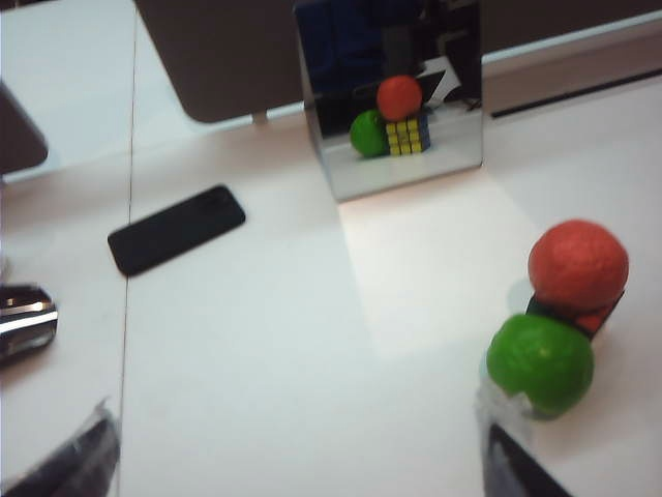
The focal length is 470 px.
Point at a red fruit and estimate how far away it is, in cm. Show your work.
Location: (577, 261)
Endpoints: (572, 309), (584, 221)
Size in pixels = sqrt((584 - 572)^2 + (309 - 221)^2) = 89 px
True size: about 7.0 cm
Depth = focal length * true size / size in pixels = 470 * 7.0 / 89 = 37.0 cm
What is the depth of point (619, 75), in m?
0.692
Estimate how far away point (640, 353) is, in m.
0.428
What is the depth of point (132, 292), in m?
0.544
